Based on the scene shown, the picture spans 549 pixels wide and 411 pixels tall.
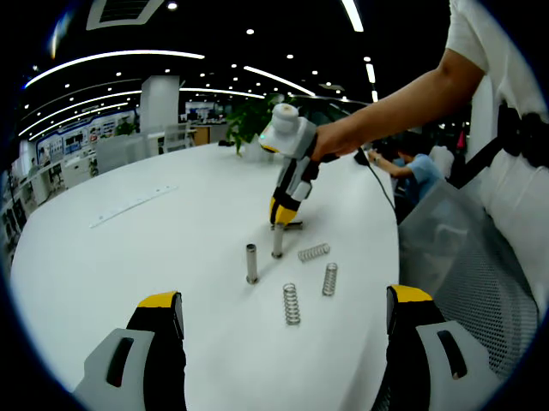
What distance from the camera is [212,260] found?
0.25m

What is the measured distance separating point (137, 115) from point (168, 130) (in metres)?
3.35

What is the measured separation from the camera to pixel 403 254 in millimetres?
309

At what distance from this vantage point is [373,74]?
332.8cm

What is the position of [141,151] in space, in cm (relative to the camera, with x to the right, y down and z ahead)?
(-101.9, -42.2, 99.7)

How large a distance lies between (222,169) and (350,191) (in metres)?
0.45

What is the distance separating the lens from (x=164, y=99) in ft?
12.39

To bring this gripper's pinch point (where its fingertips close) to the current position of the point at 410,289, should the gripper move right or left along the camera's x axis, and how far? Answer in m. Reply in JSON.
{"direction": "right", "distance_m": 0.073}

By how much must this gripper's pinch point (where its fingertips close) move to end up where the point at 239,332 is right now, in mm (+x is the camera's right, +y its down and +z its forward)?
(-47, 73, 43)

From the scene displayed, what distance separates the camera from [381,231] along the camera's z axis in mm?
354

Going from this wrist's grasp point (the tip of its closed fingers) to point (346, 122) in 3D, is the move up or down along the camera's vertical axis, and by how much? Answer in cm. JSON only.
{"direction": "up", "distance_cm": 19.4}

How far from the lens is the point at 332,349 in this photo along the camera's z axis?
14.4cm

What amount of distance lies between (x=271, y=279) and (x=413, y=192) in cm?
106.0

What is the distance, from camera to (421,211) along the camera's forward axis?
318 millimetres

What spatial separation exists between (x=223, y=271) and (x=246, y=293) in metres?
0.05

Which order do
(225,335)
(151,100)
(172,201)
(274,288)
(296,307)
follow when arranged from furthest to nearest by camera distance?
(151,100) → (172,201) → (274,288) → (296,307) → (225,335)

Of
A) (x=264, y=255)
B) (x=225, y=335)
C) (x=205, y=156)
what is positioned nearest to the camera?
(x=225, y=335)

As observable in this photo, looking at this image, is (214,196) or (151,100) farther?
(151,100)

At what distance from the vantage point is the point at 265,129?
263 mm

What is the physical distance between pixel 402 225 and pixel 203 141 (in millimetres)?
4650

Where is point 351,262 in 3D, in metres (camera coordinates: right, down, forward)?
(0.113, 0.086, 0.269)

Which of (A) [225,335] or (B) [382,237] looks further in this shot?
(B) [382,237]

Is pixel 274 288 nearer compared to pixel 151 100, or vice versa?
pixel 274 288

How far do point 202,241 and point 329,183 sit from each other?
1.483 ft

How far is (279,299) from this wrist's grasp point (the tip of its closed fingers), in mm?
102

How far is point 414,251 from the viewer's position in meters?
0.28

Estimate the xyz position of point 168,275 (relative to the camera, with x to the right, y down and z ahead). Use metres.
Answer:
(-0.159, 0.093, 0.209)
